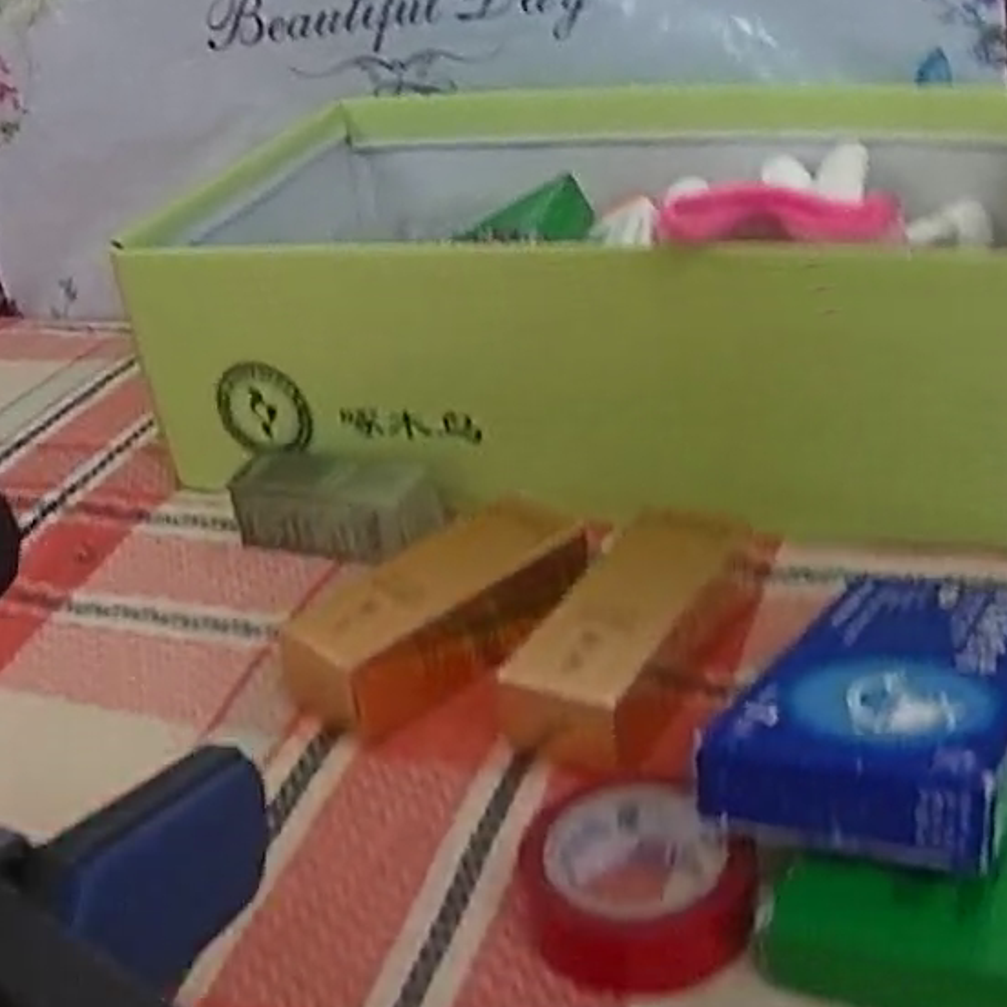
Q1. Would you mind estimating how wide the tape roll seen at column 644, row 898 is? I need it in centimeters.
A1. 4 cm

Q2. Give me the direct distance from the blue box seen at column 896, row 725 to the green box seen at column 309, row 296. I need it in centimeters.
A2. 22 cm

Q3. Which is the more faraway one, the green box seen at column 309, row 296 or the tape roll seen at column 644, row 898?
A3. the green box

